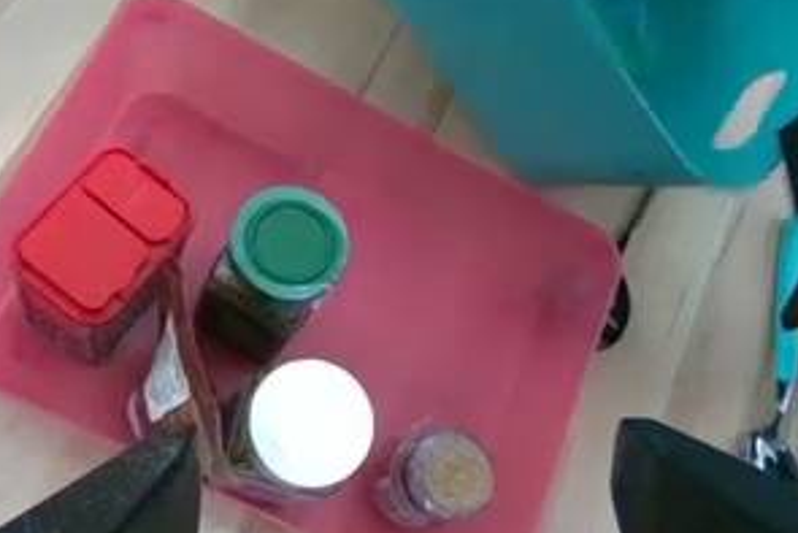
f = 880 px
Query: Consider the red-lidded container seen at (104, 236). Is the pink tray seen at (461, 317) to its right or its left in the image?
Options: right | left
Result: right
Query: Which side of the pink tray seen at (461, 317) is the green-lidded jar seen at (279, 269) on in the image, left or right?
Options: right | left
Result: left
Query: Is the width of the green-lidded jar larger than 2 cm?
Options: Yes | No
Result: Yes
